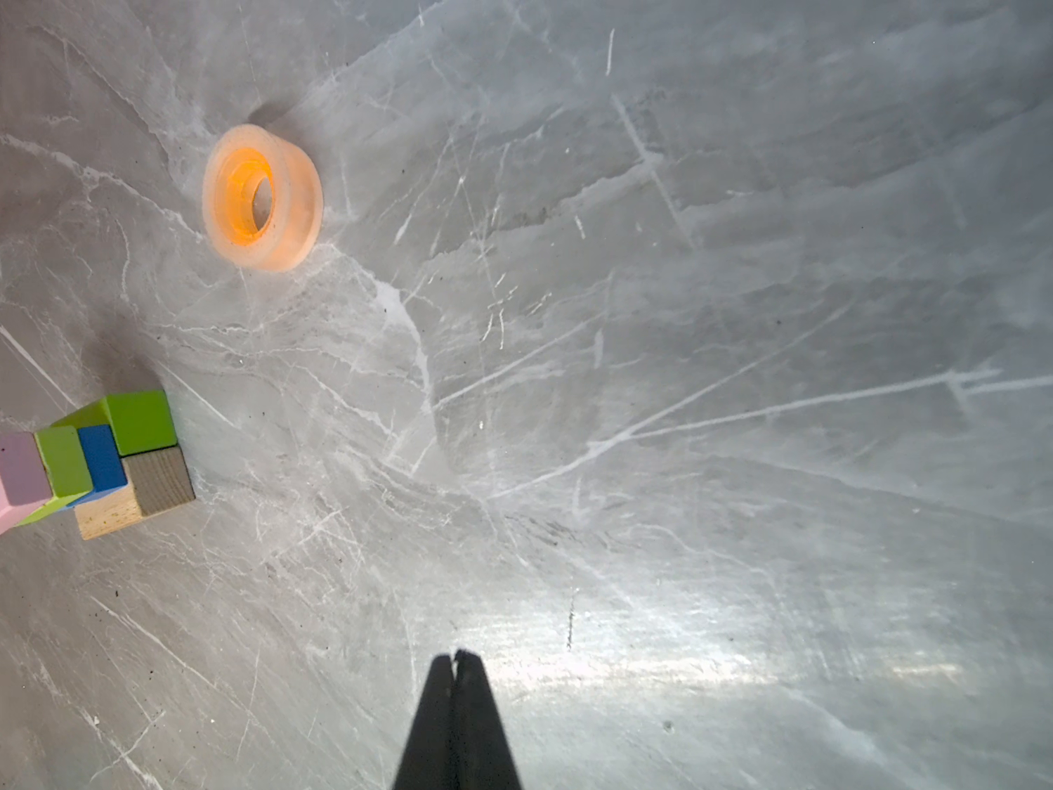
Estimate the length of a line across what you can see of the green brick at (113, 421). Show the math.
Actual size ≈ 2.9 cm
Edge pixels: (108, 395), (121, 455)
Apparent size = √((121 − 108)² + (455 − 395)²) = 61 px
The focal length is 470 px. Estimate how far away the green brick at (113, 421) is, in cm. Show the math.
Depth = focal length × actual size / apparent size = 470 × 2.9 / 61 = 22.3 cm
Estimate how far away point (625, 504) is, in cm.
15.7
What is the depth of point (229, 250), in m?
0.20
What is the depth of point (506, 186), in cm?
16.3
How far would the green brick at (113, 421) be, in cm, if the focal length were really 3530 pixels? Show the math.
Depth = focal length × actual size / apparent size = 3530 × 2.9 / 61 = 167.8 cm
